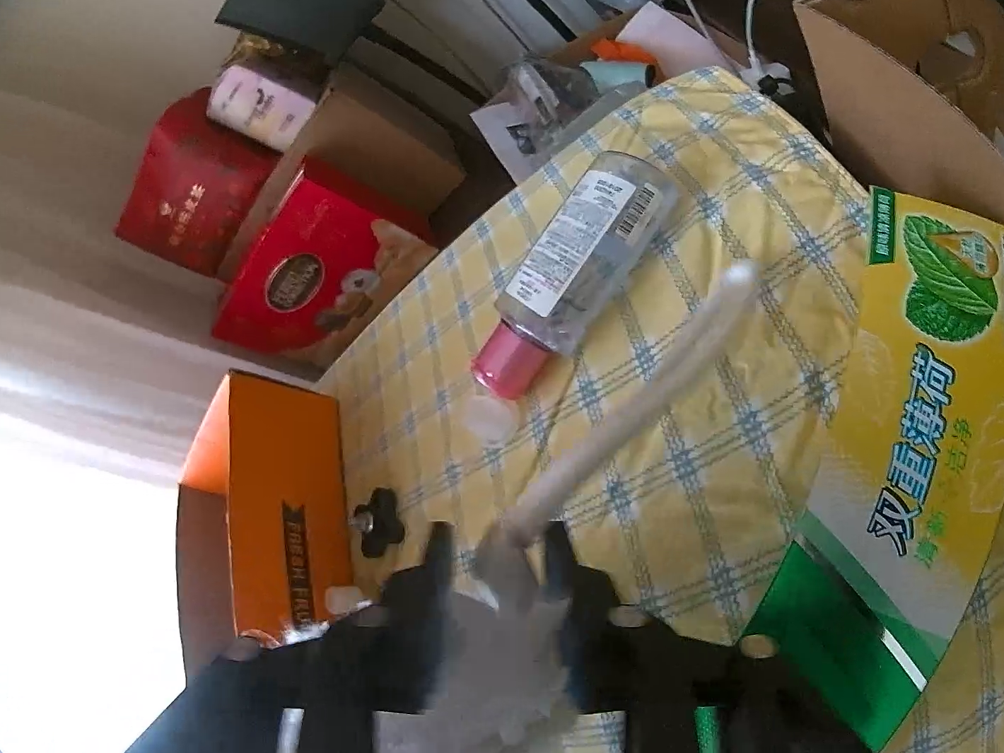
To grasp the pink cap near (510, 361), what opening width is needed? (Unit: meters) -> Around 0.027 m
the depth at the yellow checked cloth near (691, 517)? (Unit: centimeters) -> Around 14.3 cm
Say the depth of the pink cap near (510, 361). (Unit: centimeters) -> Around 18.8 cm
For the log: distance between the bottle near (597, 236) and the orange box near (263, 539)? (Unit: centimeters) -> Around 23.7 cm
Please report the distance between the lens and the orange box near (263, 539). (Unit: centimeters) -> Around 22.4 cm
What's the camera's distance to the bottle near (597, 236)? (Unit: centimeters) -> Around 16.2 cm
